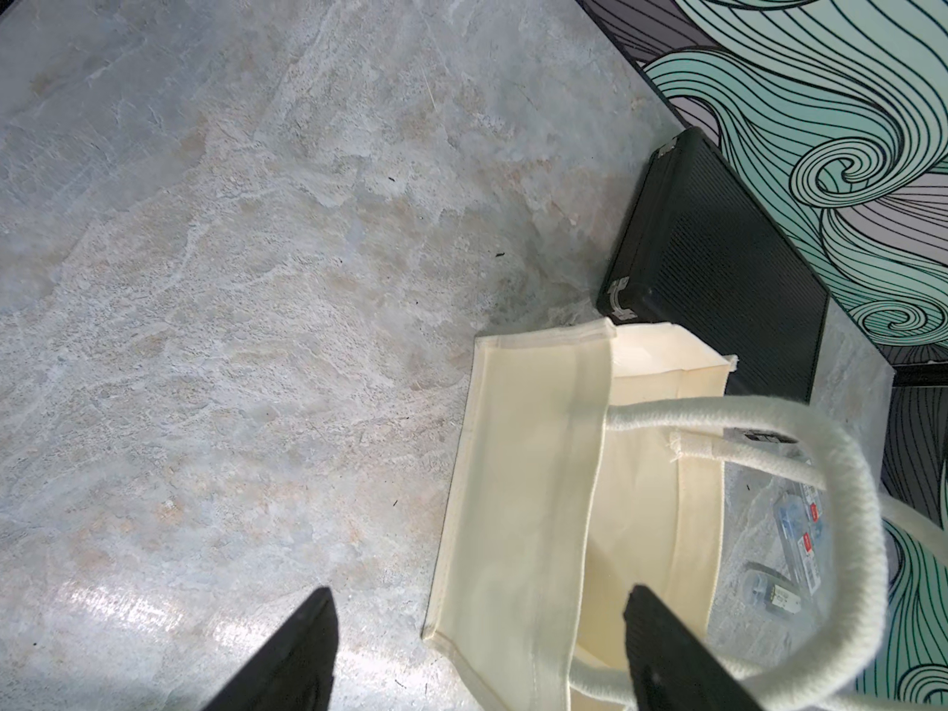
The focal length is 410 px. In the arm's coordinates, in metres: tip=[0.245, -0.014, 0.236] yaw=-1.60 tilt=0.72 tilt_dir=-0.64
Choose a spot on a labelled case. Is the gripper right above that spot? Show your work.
Labelled case: at (707, 267)
Going straight down, the gripper lands at: (339, 469)
Offset right in the picture ≈ 0.353 m
Offset up in the picture ≈ 0.181 m
Picture right, in the arm's axes = (cos(yaw), sin(yaw)) = (cos(-1.60), sin(-1.60)) = (-0.029, -1.000)
Picture up, in the arm's axes = (-sin(yaw), cos(yaw)) = (1.000, -0.029)
Move = offset right × picture right + offset up × picture up = 0.353 × (-0.029, -1.000) + 0.181 × (1.000, -0.029) = (0.171, -0.358) m
New position = tip + move = (0.245, -0.014) + (0.171, -0.358) = (0.416, -0.372) m
Length of the move = √(0.171² + (-0.358)²) = 0.397 m
Lined up (within 0.02 m)? 0.397 ≥ 0.02, so no
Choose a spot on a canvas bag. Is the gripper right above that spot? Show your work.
Canvas bag: at (582, 511)
Going straight down, the gripper lands at: (339, 469)
Offset right in the picture ≈ 0.106 m
Offset up in the picture ≈ -0.010 m
Picture right, in the arm's axes = (cos(yaw), sin(yaw)) = (cos(-1.60), sin(-1.60)) = (-0.029, -1.000)
Picture up, in the arm's axes = (-sin(yaw), cos(yaw)) = (1.000, -0.029)
Move = offset right × picture right + offset up × picture up = 0.106 × (-0.029, -1.000) + (-0.010) × (1.000, -0.029) = (-0.013, -0.106) m
New position = tip + move = (0.245, -0.014) + (-0.013, -0.106) = (0.232, -0.120) m
Length of the move = √((-0.013)² + (-0.106)²) = 0.107 m
Lined up (within 0.02 m)? 0.107 ≥ 0.02, so no
